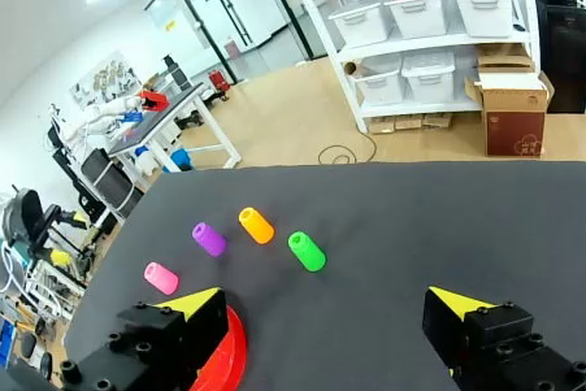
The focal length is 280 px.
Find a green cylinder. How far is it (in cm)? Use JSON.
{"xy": [302, 244], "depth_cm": 32.3}
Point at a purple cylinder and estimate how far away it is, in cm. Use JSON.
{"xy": [207, 237], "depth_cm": 40.3}
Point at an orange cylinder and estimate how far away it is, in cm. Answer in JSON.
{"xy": [252, 221], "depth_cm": 39.2}
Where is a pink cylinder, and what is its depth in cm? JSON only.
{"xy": [160, 277], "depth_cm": 38.6}
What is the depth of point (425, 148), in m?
1.565
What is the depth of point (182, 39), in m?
3.688
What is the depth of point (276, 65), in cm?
381.2
